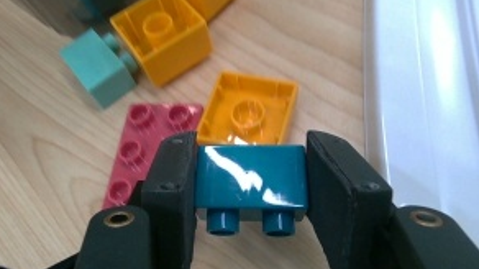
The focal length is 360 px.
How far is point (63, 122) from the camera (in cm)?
16.3
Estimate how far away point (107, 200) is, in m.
0.12
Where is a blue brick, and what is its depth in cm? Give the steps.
Pixel: (250, 176)
Endpoints: (251, 146), (251, 220)
Size in the image = 220 - 146 = 74 px
True size ≈ 1.9 cm
Depth = focal length · true size / size in the image = 360 · 1.9 / 74 = 9.2 cm
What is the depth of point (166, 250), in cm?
7.5
